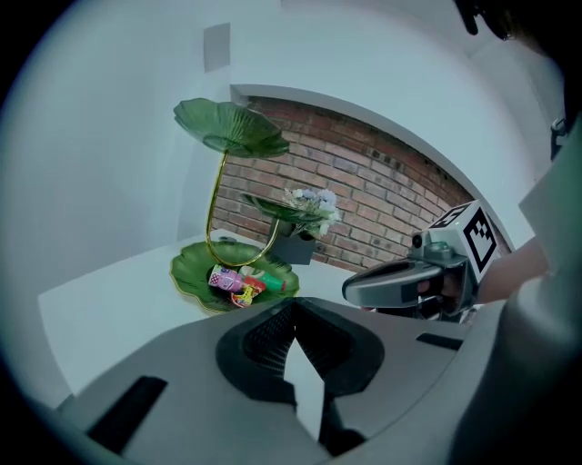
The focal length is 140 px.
A straight line from the leaf dish near (x=188, y=271) to point (x=253, y=316) would be 220 millimetres long.
Seen from the camera, the packets near (x=235, y=283) lies at a depth of 215 millimetres.
Of point (x=253, y=316) and the leaf dish near (x=188, y=271), the more remote from the camera is the leaf dish near (x=188, y=271).
Going straight from the packets near (x=235, y=283) to point (x=190, y=312) covers 86 millimetres.
